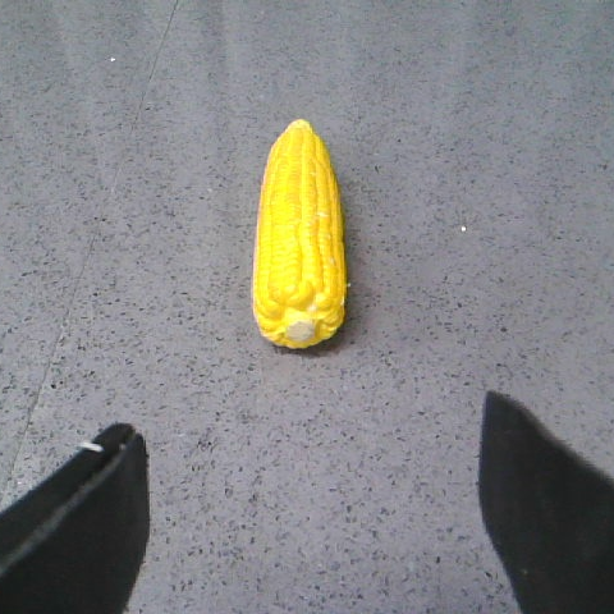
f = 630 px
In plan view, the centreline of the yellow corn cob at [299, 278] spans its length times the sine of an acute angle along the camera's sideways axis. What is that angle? 2°
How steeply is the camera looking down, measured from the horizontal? 50°
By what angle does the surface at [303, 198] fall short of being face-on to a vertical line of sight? 5°
